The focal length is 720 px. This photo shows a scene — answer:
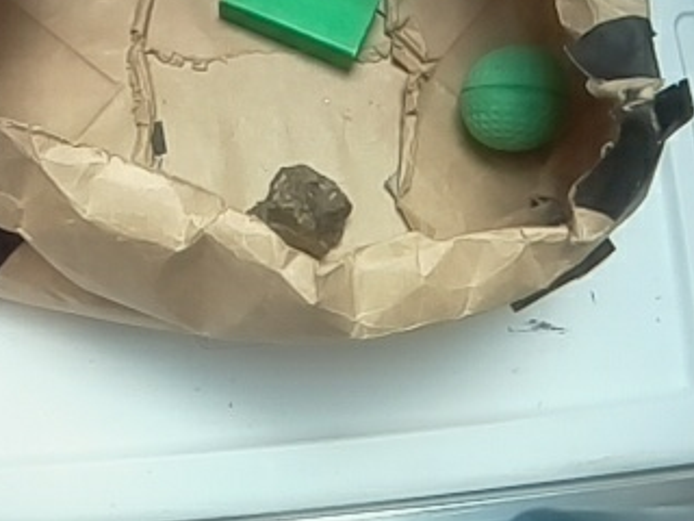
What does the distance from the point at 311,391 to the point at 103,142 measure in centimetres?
13.1

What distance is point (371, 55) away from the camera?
0.31m

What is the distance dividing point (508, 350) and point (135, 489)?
0.15 metres

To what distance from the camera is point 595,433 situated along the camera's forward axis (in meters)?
0.29

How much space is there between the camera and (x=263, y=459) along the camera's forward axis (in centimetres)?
27.1

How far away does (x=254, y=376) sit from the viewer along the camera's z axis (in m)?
0.28

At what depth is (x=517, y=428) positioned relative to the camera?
0.29 meters

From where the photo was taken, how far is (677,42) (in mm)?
325

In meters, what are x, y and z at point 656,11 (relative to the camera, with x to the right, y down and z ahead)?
(0.128, -0.103, 0.326)

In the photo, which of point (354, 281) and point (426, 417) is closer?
point (354, 281)

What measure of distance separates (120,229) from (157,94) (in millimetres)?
135

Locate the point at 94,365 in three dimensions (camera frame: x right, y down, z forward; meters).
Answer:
(-0.097, 0.040, 0.266)

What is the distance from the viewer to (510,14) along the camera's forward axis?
1.052ft

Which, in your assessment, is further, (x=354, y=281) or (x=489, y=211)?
(x=489, y=211)

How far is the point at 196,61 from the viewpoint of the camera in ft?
0.98

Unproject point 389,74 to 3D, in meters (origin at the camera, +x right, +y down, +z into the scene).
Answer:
(0.018, -0.077, 0.313)

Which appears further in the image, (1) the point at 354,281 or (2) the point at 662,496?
(2) the point at 662,496

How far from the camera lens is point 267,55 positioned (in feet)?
1.01

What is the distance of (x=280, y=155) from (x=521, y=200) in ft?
0.33

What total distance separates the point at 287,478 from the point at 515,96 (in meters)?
0.16

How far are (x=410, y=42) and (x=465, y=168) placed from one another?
5.7 cm
